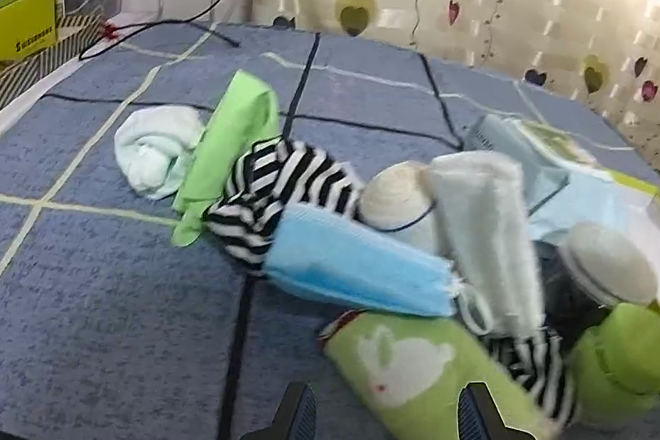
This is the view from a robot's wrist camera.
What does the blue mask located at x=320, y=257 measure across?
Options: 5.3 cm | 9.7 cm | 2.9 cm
2.9 cm

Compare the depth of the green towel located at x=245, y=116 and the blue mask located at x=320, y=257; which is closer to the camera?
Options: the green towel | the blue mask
the blue mask

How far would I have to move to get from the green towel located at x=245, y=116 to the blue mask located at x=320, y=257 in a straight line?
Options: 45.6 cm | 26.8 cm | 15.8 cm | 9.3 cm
9.3 cm

